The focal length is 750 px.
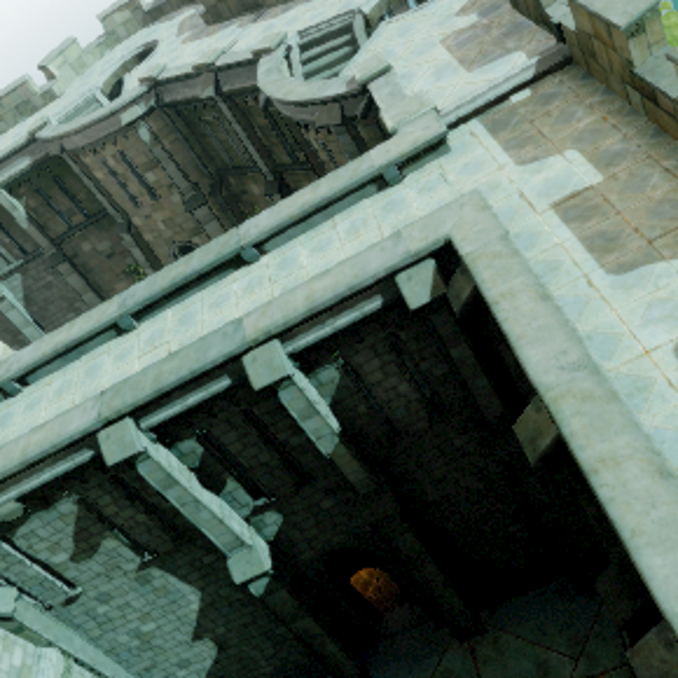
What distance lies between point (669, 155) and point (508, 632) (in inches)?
468

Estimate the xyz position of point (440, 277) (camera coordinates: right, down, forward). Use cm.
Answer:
(167, -107, 1262)

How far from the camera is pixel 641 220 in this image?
448 inches

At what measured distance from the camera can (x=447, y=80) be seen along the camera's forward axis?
16.6 metres

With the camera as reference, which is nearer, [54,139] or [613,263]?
[613,263]

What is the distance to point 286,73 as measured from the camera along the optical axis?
23.2 meters

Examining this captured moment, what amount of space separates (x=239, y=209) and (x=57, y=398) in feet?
56.9

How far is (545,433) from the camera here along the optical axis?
9.47 meters

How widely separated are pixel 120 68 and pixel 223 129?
8.57 meters

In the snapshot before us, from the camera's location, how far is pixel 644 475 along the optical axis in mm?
8015

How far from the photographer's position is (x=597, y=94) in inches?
556

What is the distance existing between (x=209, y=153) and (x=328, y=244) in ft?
55.5

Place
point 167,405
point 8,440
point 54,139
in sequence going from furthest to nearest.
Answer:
1. point 54,139
2. point 8,440
3. point 167,405

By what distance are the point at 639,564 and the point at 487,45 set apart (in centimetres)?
1292

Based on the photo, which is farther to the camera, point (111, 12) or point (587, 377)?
point (111, 12)

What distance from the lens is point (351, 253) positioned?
14453 millimetres

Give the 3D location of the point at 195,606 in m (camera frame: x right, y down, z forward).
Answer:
(-3.51, 6.41, 18.02)

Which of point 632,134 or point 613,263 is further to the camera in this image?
point 632,134

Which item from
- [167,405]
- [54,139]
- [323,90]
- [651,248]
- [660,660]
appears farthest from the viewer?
[54,139]

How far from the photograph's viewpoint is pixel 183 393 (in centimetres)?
1378

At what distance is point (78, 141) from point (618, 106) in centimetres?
2235

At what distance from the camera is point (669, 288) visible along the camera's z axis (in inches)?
404

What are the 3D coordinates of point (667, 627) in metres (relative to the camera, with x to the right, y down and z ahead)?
(3.07, 2.70, 7.28)
